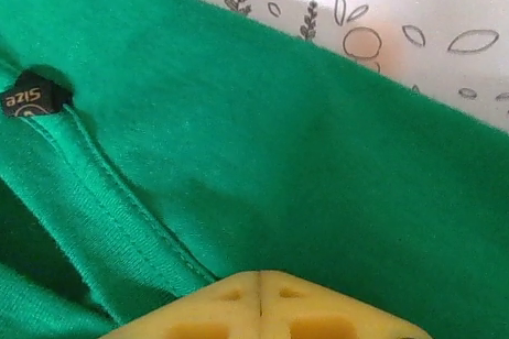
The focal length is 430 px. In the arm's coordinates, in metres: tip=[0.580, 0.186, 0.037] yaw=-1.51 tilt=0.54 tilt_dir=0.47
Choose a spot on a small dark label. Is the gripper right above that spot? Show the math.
Small dark label: at (36, 95)
Where the gripper would land: (263, 286)
Gap right in the image ≈ -0.060 m
Gap up in the image ≈ 0.047 m
Image right, in the arm's axes = (cos(yaw), sin(yaw)) = (cos(-1.51), sin(-1.51)) = (0.061, -0.998)
Image up, in the arm's axes = (-sin(yaw), cos(yaw)) = (0.998, 0.061)
Move = gap right × image right + gap up × image up = -0.060 × (0.061, -0.998) + 0.047 × (0.998, 0.061) = (0.043, 0.063) m
Goal = tip + move = (0.580, 0.186) + (0.043, 0.063) = (0.623, 0.249) m
Length of the move = √(0.043² + 0.063²) = 0.076 m
Lined up (within 0.02 m)? 0.076 ≥ 0.02, so no
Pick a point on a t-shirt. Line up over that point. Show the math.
T-shirt: at (218, 146)
Where the gripper would land: (263, 286)
Gap right in the image ≈ -0.010 m
Gap up in the image ≈ 0.032 m
Image right, in the arm's axes = (cos(yaw), sin(yaw)) = (cos(-1.51), sin(-1.51)) = (0.061, -0.998)
Image up, in the arm's axes = (-sin(yaw), cos(yaw)) = (0.998, 0.061)
Move = gap right × image right + gap up × image up = -0.010 × (0.061, -0.998) + 0.032 × (0.998, 0.061) = (0.031, 0.012) m
Goal = tip + move = (0.580, 0.186) + (0.031, 0.012) = (0.611, 0.198) m
Length of the move = √(0.031² + 0.012²) = 0.033 m
Lined up already (within 0.02 m)? 0.033 ≥ 0.02, so no
